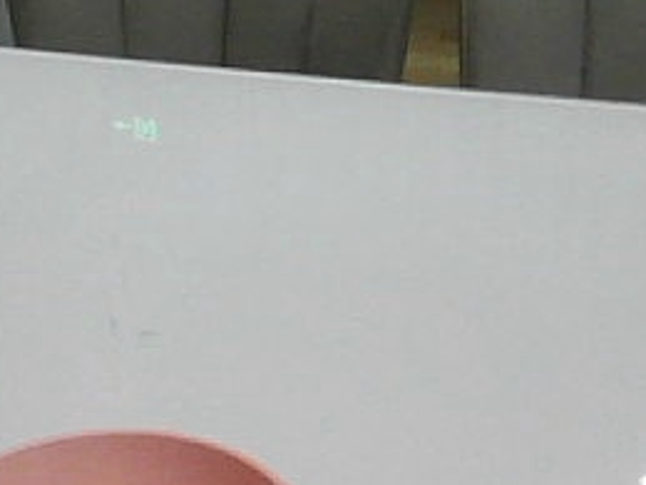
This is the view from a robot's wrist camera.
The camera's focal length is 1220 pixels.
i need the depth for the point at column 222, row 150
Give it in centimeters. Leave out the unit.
80.7
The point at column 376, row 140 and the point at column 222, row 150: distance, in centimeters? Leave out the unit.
10.3
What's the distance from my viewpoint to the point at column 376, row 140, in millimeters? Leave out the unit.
821
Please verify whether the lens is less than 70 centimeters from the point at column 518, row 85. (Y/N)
N
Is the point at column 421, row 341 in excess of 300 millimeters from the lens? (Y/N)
Y
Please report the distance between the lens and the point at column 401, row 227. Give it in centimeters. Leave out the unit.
70.4
